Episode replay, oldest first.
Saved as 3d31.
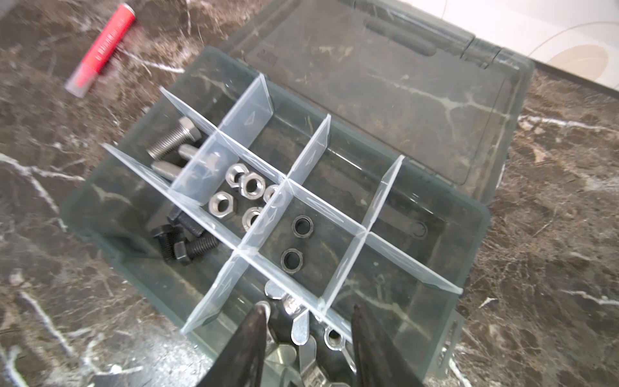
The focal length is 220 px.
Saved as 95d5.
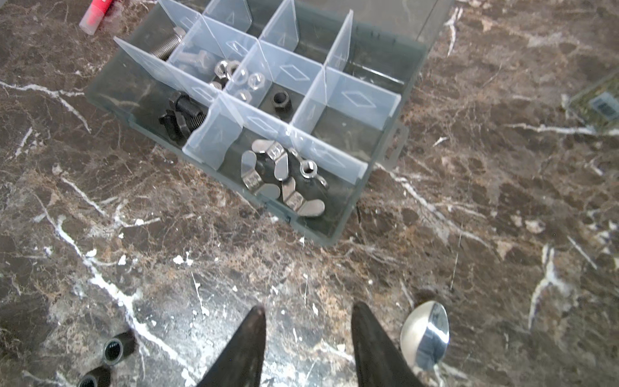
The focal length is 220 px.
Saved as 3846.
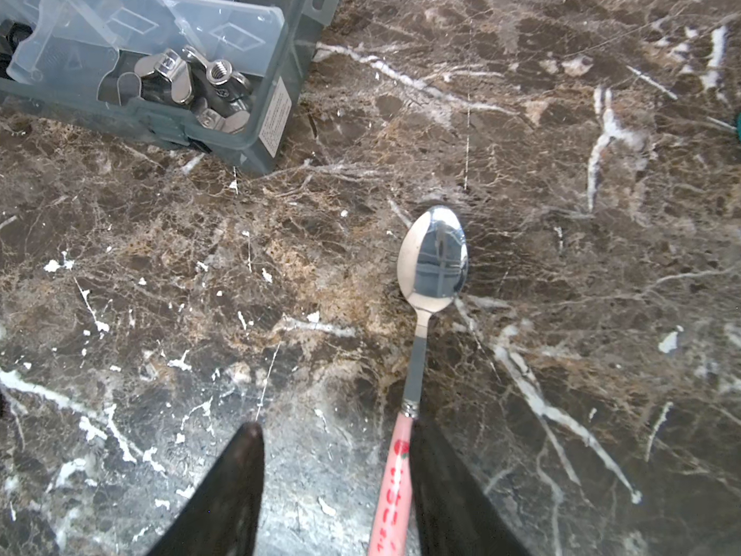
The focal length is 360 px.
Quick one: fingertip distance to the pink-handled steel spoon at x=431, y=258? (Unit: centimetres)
10 centimeters
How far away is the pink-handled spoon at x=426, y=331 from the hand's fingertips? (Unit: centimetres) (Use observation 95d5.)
13 centimeters
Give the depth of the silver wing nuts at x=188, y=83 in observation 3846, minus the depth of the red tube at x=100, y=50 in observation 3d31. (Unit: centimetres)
-5 centimeters
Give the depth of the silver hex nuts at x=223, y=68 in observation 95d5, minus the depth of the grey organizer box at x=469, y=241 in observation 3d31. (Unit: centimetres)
10 centimeters
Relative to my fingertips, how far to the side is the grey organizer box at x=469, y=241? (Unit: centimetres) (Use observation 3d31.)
right by 13 centimeters
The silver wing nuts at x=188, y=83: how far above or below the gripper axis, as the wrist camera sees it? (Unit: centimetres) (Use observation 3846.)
up by 7 centimeters
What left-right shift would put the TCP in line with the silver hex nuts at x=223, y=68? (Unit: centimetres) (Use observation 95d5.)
left by 10 centimeters
